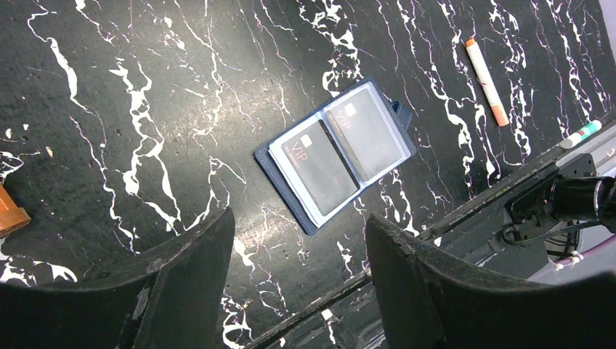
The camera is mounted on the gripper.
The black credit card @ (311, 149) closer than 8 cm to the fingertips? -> No
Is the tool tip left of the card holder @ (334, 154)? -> Yes
